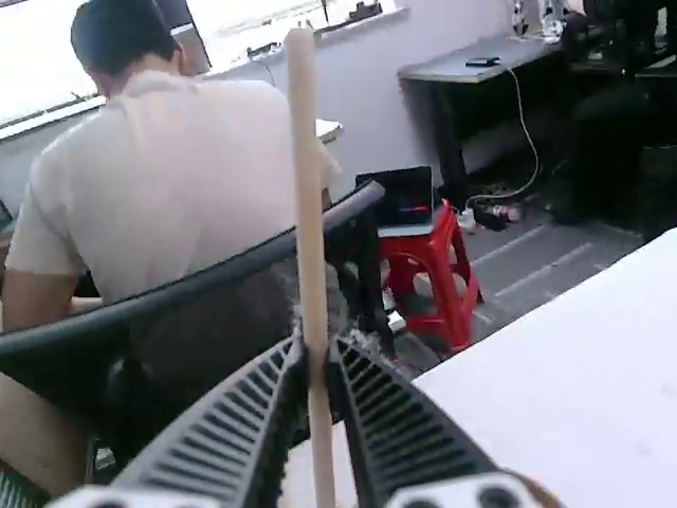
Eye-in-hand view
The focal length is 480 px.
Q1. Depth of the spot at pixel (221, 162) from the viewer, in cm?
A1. 66.6

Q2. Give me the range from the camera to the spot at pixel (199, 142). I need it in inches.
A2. 26.2

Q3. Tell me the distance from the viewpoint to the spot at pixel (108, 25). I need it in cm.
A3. 70.7

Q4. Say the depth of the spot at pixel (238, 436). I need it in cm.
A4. 9.0

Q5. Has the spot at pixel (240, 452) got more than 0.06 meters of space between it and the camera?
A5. Yes.

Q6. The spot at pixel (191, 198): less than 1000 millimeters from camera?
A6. Yes.

